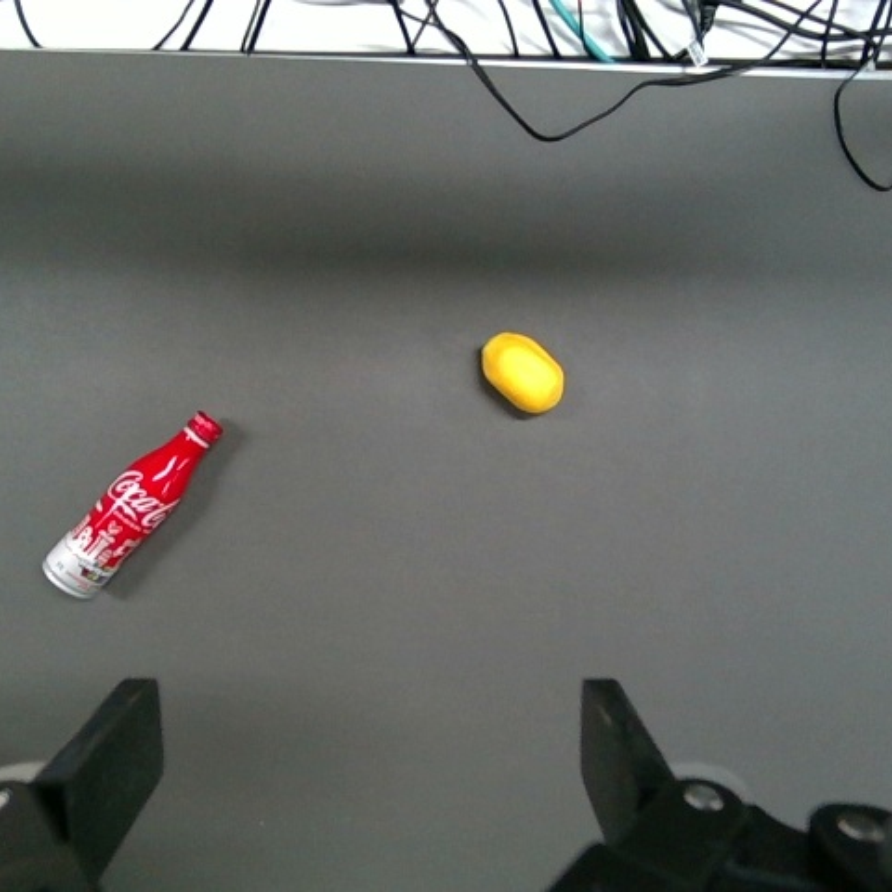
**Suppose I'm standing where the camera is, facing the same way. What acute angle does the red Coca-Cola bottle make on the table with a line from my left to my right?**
48°

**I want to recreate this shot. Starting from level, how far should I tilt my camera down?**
84°

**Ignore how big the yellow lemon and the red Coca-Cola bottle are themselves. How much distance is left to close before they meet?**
9.4 inches

